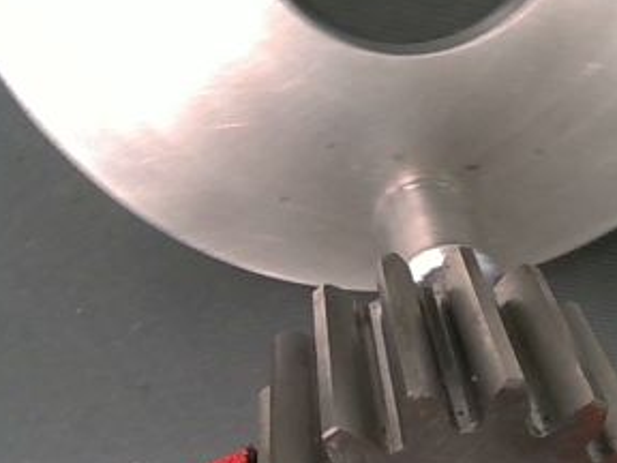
If I drew a straight line from the silvery planetary gear located at (453, 461) to point (358, 281), how long would it be? A rough figure will do. Use a full sentence.
Between the silvery planetary gear located at (453, 461) and point (358, 281), the distance is 0.07 metres.

Measure point (553, 219) to point (328, 273), straight line. A rough figure will do. Use a full sentence.
In the real scene, point (553, 219) and point (328, 273) are separated by 0.04 metres, point to point.

how far away is the silvery planetary gear located at (453, 461) from the camera in this shot
A rough figure will do. Use a full sentence.
From the look of it, the silvery planetary gear located at (453, 461) is 0.07 metres from the camera.

How far does the camera sit from point (245, 311)? A rough figure will do. Use a full sentence.
From where the picture was taken, point (245, 311) is about 0.16 metres away.

